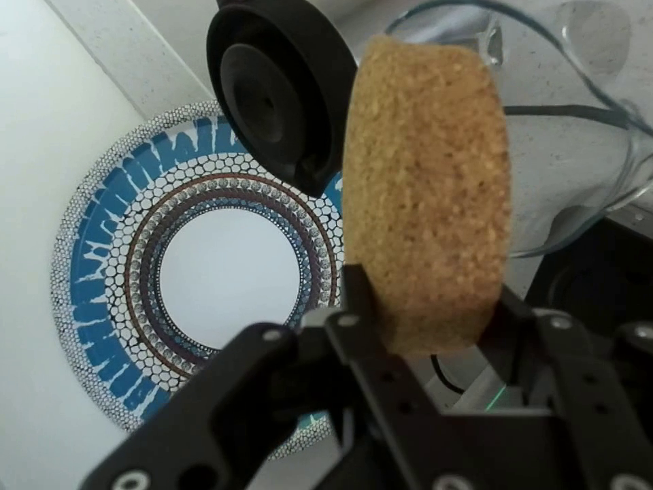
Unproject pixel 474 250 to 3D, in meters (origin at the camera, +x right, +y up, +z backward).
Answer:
(0.039, -0.002, -0.133)

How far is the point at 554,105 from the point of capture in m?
0.382

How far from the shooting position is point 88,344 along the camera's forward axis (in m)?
0.607

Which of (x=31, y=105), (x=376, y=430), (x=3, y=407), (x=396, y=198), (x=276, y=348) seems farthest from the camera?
(x=31, y=105)

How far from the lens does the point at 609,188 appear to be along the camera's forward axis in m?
0.394

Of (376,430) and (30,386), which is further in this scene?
(30,386)

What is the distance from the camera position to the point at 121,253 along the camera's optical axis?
2.021 ft

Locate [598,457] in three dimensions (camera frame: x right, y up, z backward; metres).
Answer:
(0.041, -0.032, -0.074)

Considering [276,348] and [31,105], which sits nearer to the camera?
[276,348]

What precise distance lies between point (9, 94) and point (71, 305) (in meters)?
0.324

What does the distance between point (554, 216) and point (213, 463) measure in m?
0.427

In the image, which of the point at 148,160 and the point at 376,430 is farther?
the point at 148,160

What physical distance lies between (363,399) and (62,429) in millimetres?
615

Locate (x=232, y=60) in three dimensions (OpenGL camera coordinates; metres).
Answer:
(-0.065, 0.126, -0.342)

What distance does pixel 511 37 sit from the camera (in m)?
0.376

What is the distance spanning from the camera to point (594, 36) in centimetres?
33.7

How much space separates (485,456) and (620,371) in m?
0.050

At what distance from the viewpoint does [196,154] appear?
2.035 ft

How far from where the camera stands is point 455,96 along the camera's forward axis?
135mm

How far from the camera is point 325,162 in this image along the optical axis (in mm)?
350

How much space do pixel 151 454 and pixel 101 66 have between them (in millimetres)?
791

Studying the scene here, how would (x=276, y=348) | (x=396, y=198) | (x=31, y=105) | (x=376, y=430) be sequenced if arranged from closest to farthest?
(x=376, y=430), (x=276, y=348), (x=396, y=198), (x=31, y=105)

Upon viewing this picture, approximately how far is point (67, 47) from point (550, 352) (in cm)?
83.2
